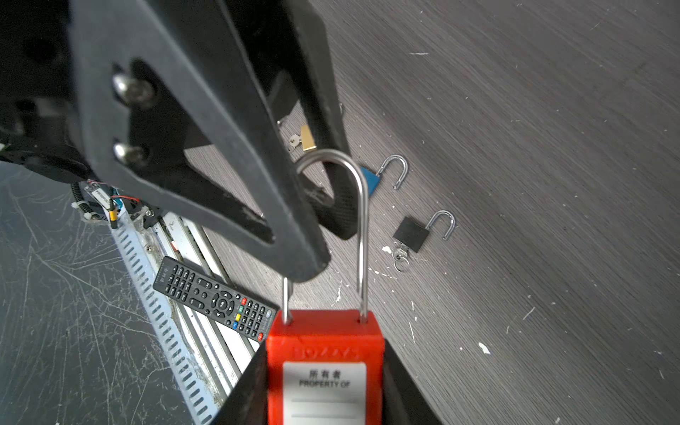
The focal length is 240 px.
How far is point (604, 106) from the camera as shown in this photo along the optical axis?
0.839 ft

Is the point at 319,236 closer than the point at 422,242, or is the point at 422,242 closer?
the point at 319,236

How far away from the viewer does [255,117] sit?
0.202 feet

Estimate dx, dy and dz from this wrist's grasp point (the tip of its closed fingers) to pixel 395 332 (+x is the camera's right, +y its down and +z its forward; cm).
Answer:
(8.2, 7.6, 17.8)

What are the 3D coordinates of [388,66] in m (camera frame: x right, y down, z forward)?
(0.084, -0.186, 0.317)

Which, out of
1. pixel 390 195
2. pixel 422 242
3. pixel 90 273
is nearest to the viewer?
pixel 422 242

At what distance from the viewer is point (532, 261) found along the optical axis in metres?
0.252

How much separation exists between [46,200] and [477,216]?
0.693 m

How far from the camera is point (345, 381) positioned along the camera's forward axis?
76 millimetres

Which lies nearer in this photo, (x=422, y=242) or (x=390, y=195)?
(x=422, y=242)

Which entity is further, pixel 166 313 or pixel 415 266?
pixel 166 313

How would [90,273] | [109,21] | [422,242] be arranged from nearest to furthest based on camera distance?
[109,21] → [422,242] → [90,273]

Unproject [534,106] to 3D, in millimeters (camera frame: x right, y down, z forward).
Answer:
(239, -116, 271)

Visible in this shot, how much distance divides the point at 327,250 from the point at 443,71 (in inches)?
12.83

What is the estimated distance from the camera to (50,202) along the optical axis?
1.393 feet

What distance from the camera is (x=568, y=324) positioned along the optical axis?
0.782 ft

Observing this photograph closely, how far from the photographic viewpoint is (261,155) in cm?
6.2

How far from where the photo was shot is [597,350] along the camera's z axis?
23.0cm

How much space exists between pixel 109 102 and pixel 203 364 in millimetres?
346

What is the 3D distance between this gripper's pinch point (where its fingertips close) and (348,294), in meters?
0.202

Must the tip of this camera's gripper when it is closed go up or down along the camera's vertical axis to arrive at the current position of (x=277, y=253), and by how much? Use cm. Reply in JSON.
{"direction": "up", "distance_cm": 3.9}

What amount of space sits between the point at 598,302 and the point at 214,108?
0.361 meters

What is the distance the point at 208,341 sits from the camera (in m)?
0.320

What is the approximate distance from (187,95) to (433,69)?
334 millimetres

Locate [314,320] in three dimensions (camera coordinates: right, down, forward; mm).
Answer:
(-4, 35, 86)

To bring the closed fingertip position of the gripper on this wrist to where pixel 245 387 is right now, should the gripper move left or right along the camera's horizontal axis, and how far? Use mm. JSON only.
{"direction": "left", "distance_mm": 21}

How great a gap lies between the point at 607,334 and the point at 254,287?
14.95 inches
